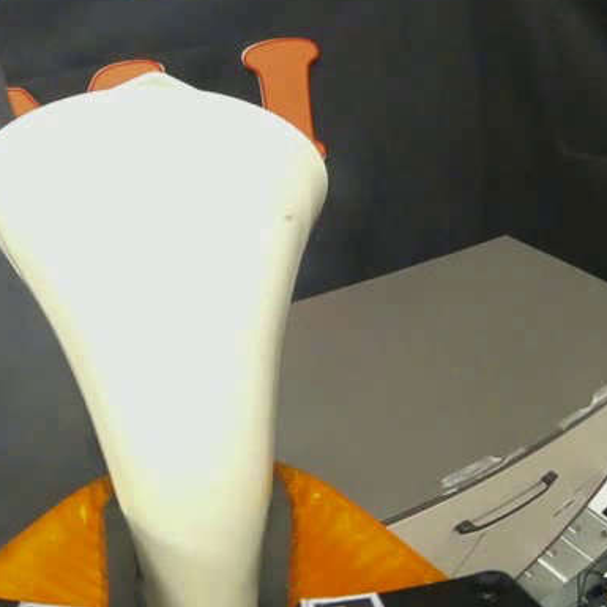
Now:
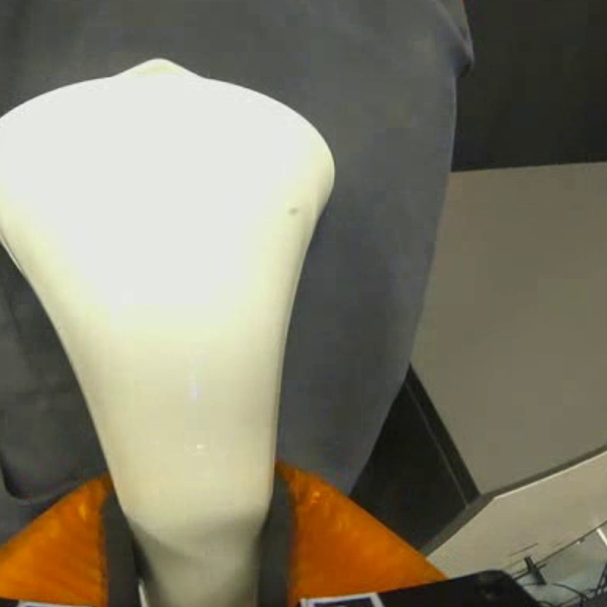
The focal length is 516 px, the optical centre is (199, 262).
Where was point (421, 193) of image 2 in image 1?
[72, 406]
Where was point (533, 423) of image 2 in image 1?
hidden
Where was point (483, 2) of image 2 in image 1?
[331, 109]
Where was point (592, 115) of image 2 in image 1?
[468, 181]
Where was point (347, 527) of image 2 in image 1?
on the gripper
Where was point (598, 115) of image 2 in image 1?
[476, 179]
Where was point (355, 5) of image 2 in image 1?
out of view
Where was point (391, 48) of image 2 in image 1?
[26, 326]
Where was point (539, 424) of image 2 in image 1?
hidden
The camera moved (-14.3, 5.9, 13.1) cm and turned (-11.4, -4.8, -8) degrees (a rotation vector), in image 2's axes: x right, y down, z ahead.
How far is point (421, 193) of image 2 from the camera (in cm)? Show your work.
Match in image 1: (72, 406)
Lens distortion: too large to triangulate
Depth ≈ 18.1 cm
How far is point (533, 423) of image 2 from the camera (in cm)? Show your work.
Match in image 1: hidden, so can't triangulate
Depth ≈ 21.1 cm
